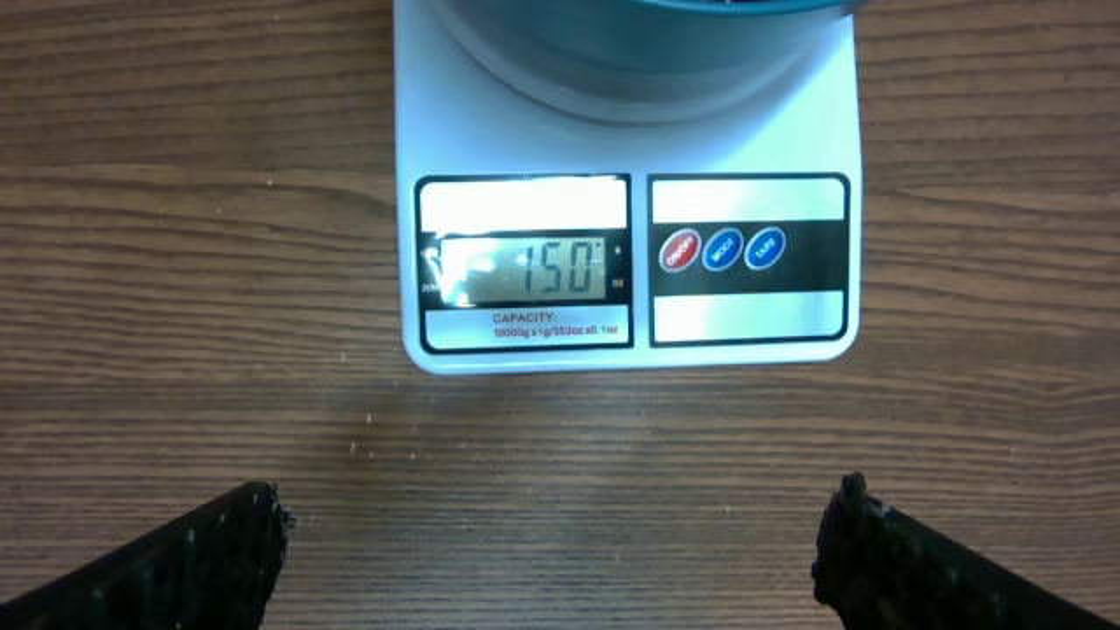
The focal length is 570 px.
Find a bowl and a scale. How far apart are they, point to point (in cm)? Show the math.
Bowl: at (632, 42), depth ≈ 12.4 cm
Scale: at (805, 130), depth ≈ 18.7 cm
Offset across the image ≈ 6.5 cm
Depth offset = 18.7 − 12.4 = 6.3 cm
Straight-line distance = √(offset across the image² + depth offset²) = √(6.5² + 6.3²) = 9.1 cm
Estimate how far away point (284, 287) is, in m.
0.193
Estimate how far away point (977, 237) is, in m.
0.214
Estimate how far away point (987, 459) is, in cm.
21.0
